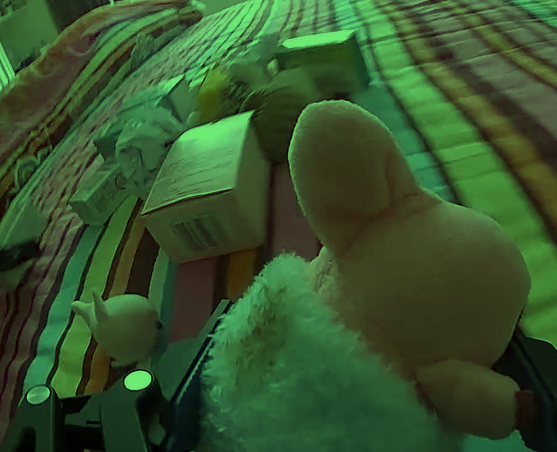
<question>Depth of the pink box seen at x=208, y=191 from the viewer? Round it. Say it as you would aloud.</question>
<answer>Nineteen centimetres</answer>
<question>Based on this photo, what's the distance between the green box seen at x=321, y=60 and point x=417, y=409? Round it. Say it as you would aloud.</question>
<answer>Twenty-nine centimetres</answer>
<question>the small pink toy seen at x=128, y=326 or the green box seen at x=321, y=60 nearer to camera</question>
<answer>The small pink toy</answer>
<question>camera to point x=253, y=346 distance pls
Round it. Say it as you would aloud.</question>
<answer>Eight centimetres</answer>
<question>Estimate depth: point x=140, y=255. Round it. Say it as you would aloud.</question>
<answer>Twenty-six centimetres</answer>
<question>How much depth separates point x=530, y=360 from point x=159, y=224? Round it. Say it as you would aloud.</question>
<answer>Fourteen centimetres</answer>
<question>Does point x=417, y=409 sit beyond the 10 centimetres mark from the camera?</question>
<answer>No</answer>
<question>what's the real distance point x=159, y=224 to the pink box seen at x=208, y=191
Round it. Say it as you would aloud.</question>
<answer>Four centimetres</answer>
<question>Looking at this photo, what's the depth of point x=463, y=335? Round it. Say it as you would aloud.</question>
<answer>Seven centimetres</answer>
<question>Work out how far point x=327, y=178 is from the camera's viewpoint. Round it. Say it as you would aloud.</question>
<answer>Eight centimetres</answer>
